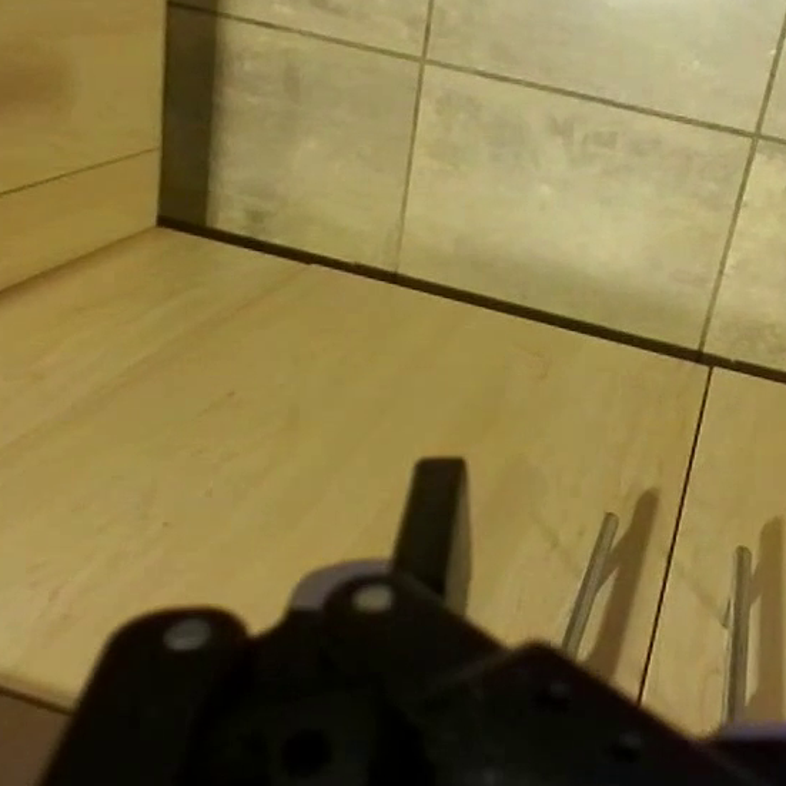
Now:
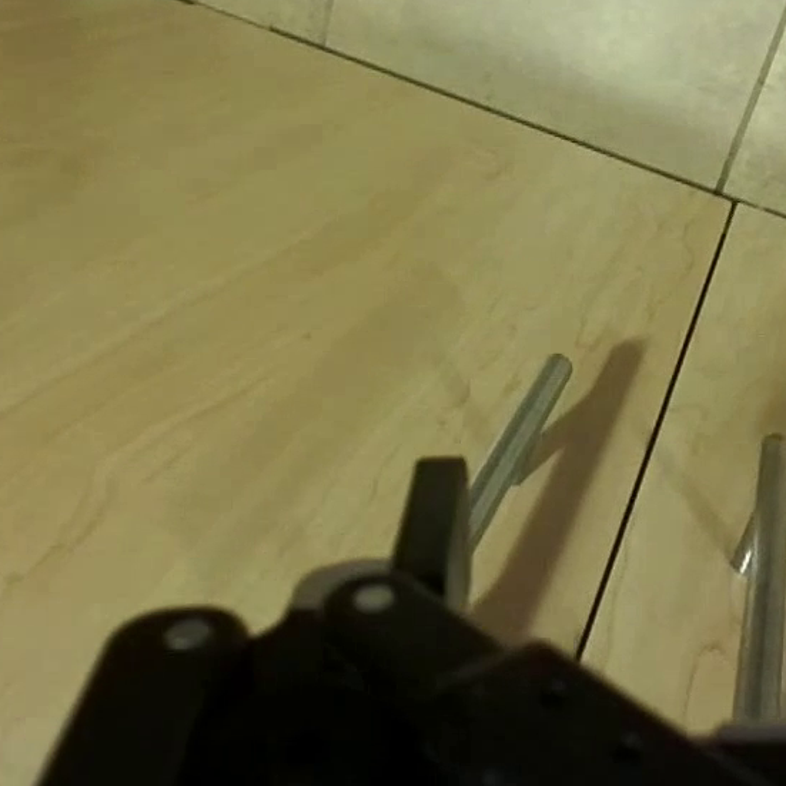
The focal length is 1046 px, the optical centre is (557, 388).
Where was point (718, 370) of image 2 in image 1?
[707, 503]
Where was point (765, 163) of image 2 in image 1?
[731, 328]
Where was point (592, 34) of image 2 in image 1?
[595, 249]
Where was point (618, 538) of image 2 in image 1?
[656, 618]
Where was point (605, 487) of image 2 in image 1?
[645, 588]
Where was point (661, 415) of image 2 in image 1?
[674, 538]
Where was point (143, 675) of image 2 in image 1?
on the gripper
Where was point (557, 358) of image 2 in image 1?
[609, 515]
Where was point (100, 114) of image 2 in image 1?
[289, 374]
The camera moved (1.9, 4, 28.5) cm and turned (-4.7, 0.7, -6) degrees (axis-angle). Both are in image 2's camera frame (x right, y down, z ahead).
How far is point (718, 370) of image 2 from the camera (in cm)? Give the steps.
In image 1: (707, 503)
Lens distortion: small
With the camera's turn undone = (707, 503) rotated by (4.7, -0.7, 6) degrees = (685, 431)
Disparity in y = 431 - 370 = 61 px
Pixels from centre = 431 - 388 = 43 px
Depth = (focal length * move down - pixels from centre * move ahead) / disparity = (1046 * 4 - 43 * 28.5) / 61 = (4184 - 1225.5) / 61 = 2958.5 / 61 = 48.5 cm
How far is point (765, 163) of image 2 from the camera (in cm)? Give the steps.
In image 1: (731, 328)
Lens distortion: small
With the camera's turn undone = (731, 328) rotated by (4.7, -0.7, 6) degrees = (729, 260)
Disparity in y = 260 - 163 = 97 px
Pixels from centre = 260 - 388 = -128 px
Depth = (focal length * move down - pixels from centre * move ahead) / disparity = (1046 * 4 - (-128) * 28.5) / 97 = (4184 - (-3648)) / 97 = 7832 / 97 = 80.7 cm
